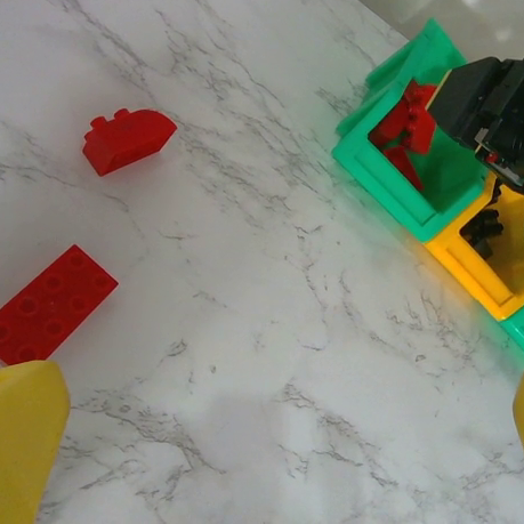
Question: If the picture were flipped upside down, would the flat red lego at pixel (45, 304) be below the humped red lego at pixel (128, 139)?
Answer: no

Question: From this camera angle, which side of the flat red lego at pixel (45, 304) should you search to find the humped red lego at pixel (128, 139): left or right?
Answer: right

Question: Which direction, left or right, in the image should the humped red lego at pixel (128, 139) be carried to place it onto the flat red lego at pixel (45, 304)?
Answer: left

